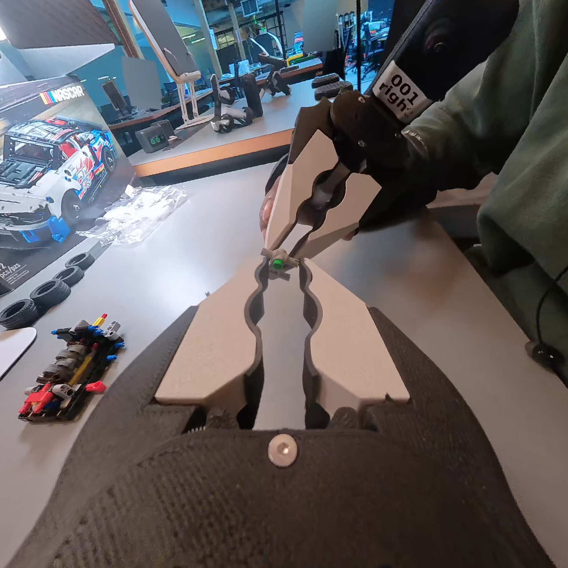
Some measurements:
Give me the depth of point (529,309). About 19 centimetres.
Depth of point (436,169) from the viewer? It's 32 centimetres away.
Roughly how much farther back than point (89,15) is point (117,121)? by 279 centimetres
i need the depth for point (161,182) Point (161,182) sits about 72 centimetres away.
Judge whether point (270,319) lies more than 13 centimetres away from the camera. yes
